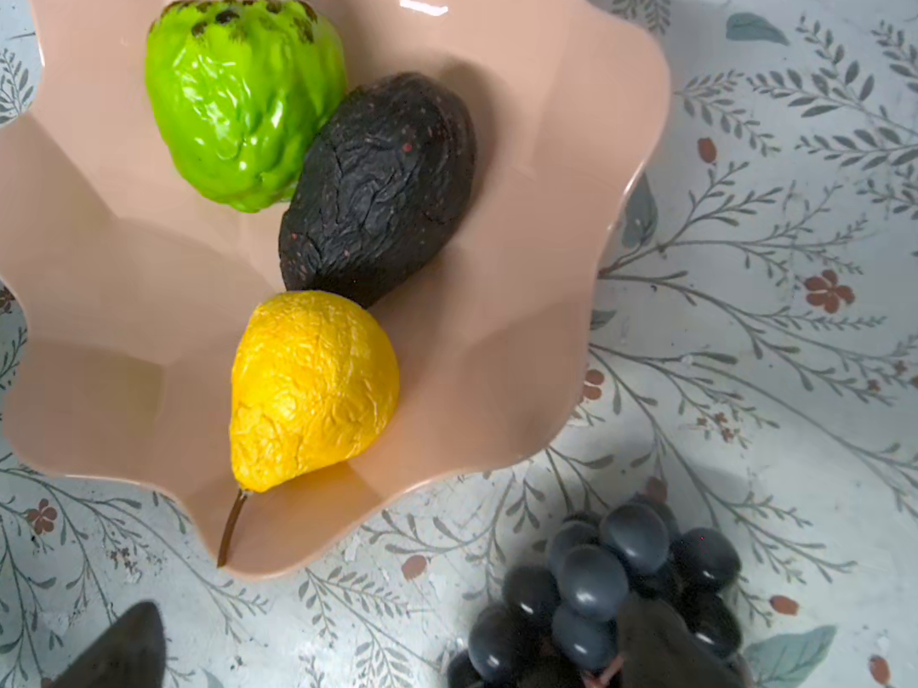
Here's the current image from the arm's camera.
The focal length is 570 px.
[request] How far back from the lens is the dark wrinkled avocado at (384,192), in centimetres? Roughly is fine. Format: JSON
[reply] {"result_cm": 19}
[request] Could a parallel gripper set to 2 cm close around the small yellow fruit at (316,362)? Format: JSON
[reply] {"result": false}
